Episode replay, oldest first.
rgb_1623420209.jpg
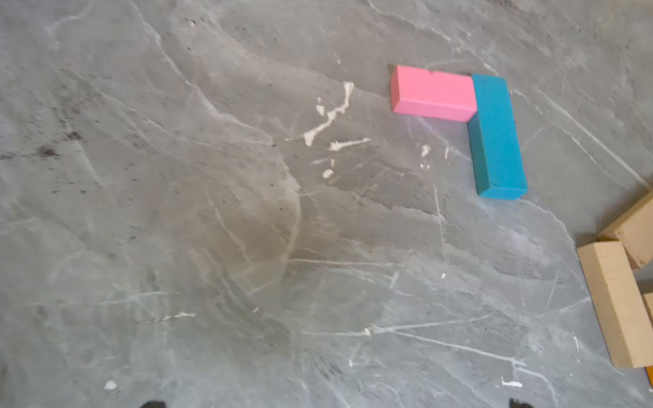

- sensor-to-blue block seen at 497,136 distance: 24.9 cm
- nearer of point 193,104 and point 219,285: Point 219,285
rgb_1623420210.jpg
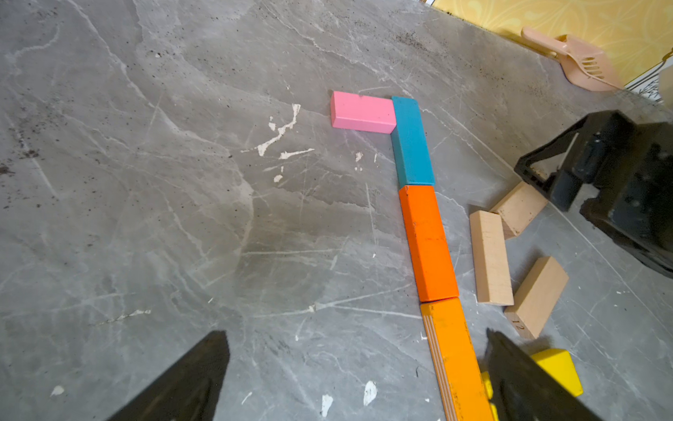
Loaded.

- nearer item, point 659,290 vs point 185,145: Point 185,145
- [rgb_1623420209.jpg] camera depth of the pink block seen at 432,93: 25.2 cm
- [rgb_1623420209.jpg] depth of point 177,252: 19.2 cm
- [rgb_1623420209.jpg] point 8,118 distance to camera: 20.2 cm
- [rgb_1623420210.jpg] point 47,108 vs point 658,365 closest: Point 47,108
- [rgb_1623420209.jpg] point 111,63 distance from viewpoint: 22.7 cm
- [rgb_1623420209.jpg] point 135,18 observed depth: 24.3 cm
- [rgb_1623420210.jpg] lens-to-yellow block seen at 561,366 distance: 20.6 cm
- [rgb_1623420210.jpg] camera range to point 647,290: 28.1 cm
